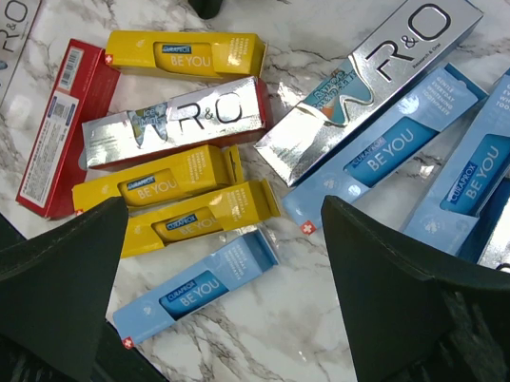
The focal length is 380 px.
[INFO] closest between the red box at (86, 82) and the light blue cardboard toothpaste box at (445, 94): the light blue cardboard toothpaste box
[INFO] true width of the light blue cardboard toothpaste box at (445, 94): 3.8 centimeters
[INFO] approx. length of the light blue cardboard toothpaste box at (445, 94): 16.4 centimeters
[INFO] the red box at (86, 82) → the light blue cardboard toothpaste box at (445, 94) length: 32.5 centimeters
